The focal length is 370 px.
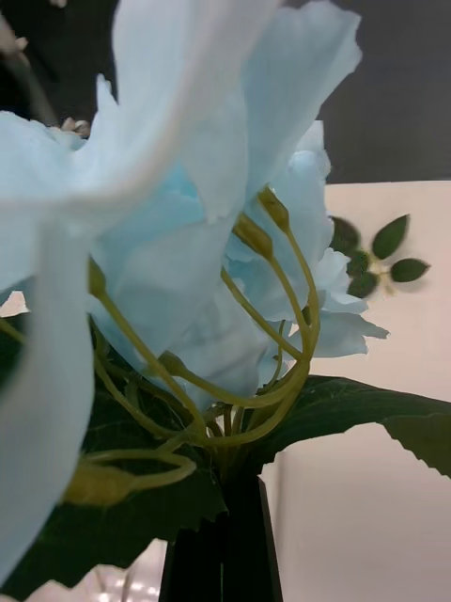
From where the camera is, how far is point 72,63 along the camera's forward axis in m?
1.598

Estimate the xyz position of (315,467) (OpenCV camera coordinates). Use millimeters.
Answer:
(104, 189, 418)

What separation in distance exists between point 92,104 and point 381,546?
1.726 metres

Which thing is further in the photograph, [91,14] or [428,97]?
[91,14]

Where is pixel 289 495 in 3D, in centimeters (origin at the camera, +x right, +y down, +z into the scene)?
(7.5, 22.0, 41.5)

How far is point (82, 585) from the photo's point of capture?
40.7cm

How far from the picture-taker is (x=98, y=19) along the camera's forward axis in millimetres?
1640

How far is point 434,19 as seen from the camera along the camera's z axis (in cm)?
140.1

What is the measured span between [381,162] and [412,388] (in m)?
1.106

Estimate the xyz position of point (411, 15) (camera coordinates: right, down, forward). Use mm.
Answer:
(728, -1112, 1418)

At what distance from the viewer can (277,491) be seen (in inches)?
16.44

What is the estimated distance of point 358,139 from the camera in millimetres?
1325

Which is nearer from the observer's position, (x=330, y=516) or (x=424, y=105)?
(x=330, y=516)

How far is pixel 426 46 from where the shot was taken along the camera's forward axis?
1.378m

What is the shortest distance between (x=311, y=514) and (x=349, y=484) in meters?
0.053

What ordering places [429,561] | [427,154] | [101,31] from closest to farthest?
1. [429,561]
2. [427,154]
3. [101,31]

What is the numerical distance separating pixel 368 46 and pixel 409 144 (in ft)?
1.513

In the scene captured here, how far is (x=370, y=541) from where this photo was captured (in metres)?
0.393

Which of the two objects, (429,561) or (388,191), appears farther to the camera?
(388,191)

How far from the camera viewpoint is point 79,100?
154.2 centimetres

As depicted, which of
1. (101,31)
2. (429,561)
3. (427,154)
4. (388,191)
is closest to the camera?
(429,561)

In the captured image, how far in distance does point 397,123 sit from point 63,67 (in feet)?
4.644

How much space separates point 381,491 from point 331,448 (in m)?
0.068
